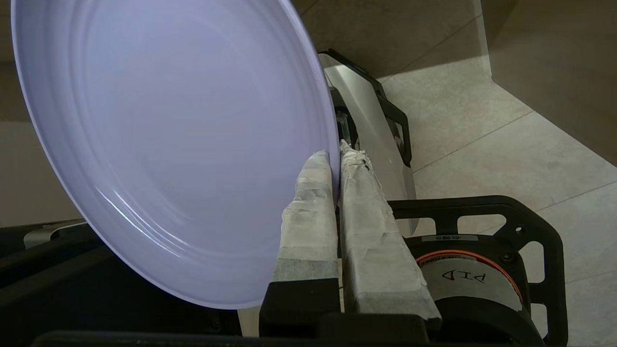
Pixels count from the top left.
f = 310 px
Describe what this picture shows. A robot gripper with fingers wrapped in whitish tape is holding a pale lavender plate by its rim above a tiled floor, with some black and white equipment below.
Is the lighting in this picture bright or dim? Fairly dim
Out of the surface at [219, 38] and the surface at [83, 39], which is closer in? surface at [219, 38]
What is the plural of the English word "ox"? Oxen
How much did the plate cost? The photo can't show what the plate cost.
